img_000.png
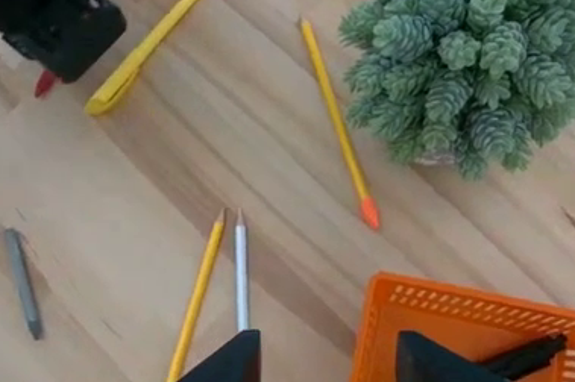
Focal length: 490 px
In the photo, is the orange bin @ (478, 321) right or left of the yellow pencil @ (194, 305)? right
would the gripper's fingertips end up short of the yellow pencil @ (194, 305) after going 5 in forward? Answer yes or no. yes
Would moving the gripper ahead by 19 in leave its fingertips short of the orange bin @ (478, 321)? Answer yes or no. no
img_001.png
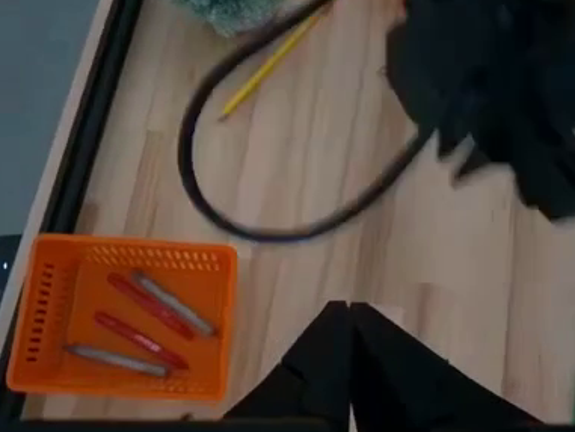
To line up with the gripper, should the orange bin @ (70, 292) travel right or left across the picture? right
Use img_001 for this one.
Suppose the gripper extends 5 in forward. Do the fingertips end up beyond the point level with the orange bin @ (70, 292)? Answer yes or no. no
